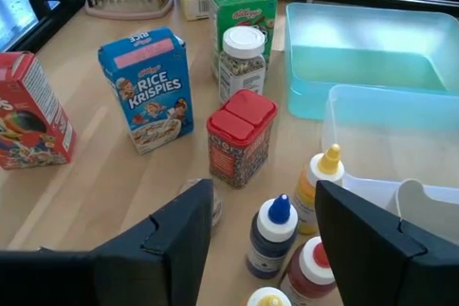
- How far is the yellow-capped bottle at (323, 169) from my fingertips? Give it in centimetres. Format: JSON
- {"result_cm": 13.9}
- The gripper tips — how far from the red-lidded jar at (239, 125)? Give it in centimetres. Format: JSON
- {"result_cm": 17.8}
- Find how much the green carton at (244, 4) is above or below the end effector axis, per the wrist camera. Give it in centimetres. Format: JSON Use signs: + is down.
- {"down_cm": -8.2}
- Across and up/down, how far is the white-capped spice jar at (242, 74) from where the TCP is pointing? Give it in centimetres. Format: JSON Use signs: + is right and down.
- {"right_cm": -0.3, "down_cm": -0.7}
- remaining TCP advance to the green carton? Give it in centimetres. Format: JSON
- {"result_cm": 29.0}
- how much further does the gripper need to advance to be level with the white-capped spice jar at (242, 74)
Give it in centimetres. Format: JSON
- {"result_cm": 25.1}
